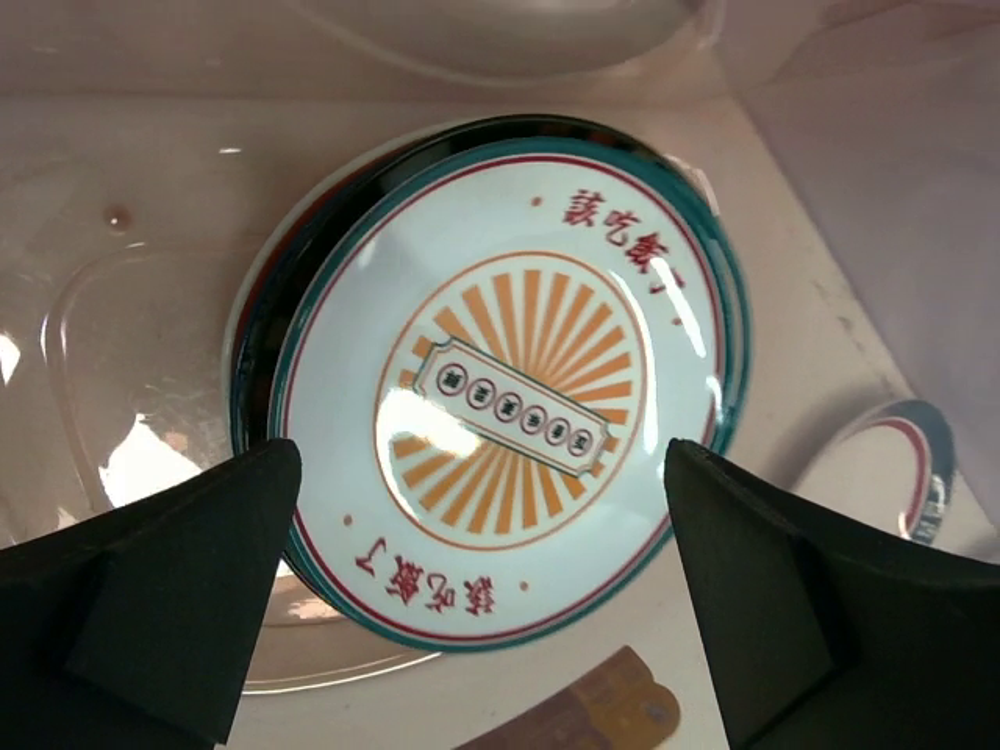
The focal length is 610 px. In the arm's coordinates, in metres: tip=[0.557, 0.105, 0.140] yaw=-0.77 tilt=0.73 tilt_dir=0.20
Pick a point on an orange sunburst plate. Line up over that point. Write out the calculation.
Orange sunburst plate: at (516, 399)
Going straight down, the gripper lands at: (392, 374)
Error right in the picture ≈ 0.049 m
Error up in the picture ≈ -0.017 m
Picture right, in the arm's axes = (cos(yaw), sin(yaw)) = (cos(-0.77), sin(-0.77)) = (0.718, -0.696)
Picture up, in the arm's axes = (-sin(yaw), cos(yaw)) = (0.696, 0.718)
Move = error right × picture right + error up × picture up = 0.049 × (0.718, -0.696) + (-0.017) × (0.696, 0.718) = (0.023, -0.046) m
Target = tip + move = (0.557, 0.105) + (0.023, -0.046) = (0.580, 0.059) m
Distance to move = √(0.023² + (-0.046)²) = 0.051 m
Already lined up (within 0.02 m)? 0.051 ≥ 0.02, so no
